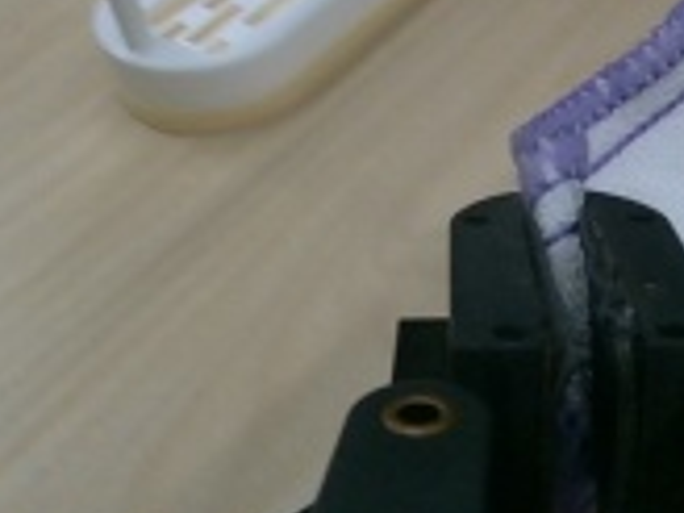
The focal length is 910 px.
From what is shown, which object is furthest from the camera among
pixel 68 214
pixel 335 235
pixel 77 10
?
pixel 77 10

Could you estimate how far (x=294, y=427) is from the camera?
0.671 ft

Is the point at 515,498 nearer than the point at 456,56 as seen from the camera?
Yes

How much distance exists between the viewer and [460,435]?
68mm

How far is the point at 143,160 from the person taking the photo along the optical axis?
27.0 centimetres

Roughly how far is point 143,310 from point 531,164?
12.7 centimetres

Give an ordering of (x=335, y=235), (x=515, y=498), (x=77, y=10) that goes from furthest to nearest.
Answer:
(x=77, y=10) → (x=335, y=235) → (x=515, y=498)

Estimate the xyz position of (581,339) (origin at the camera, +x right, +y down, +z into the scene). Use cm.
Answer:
(2.5, 0.9, 9.3)

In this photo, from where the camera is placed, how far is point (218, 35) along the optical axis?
28.4 centimetres

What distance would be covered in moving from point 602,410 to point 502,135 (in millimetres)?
176

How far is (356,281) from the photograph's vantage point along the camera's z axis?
8.99 inches

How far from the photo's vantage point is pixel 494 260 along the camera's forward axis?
0.09m

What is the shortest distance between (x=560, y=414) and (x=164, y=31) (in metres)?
0.23

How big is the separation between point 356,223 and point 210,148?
5.5cm

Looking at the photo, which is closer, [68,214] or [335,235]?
[335,235]

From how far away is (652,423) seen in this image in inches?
2.96

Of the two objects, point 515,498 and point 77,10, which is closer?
point 515,498

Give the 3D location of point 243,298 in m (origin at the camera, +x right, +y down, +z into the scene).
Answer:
(-0.023, 0.010, 0.230)

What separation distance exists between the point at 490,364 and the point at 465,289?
0.01 meters

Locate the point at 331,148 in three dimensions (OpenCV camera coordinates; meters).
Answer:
(-0.002, -0.031, 0.261)

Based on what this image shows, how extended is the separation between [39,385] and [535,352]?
172 millimetres

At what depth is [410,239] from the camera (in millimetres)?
234

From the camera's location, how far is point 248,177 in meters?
0.26
